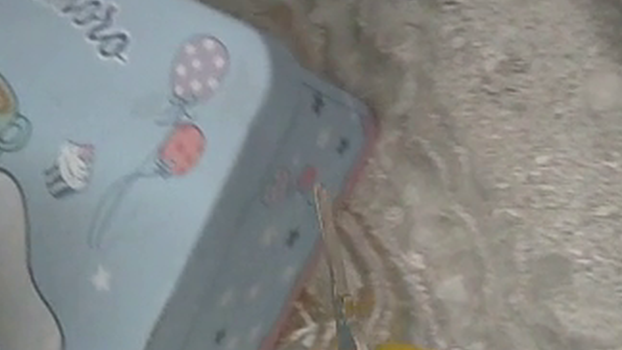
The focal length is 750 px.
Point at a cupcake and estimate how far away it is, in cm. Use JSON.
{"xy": [70, 174], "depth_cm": 18.9}
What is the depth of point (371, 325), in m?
0.229
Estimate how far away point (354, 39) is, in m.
0.253
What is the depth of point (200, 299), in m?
0.185
